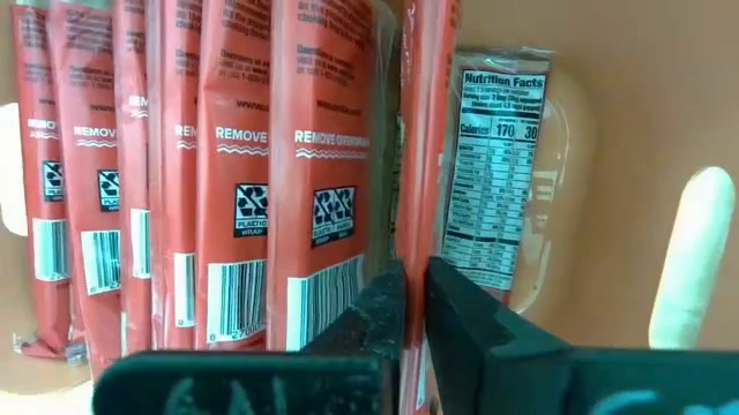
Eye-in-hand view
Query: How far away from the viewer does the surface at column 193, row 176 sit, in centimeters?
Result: 11.8 centimeters
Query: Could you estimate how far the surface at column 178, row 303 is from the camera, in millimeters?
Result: 127 millimeters
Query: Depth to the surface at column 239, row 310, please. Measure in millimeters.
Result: 119 millimeters
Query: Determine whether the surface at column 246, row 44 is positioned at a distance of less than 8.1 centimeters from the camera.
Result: Nope
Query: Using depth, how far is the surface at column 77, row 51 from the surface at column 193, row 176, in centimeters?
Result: 7.2 centimeters
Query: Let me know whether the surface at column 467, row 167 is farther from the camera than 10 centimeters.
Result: Yep
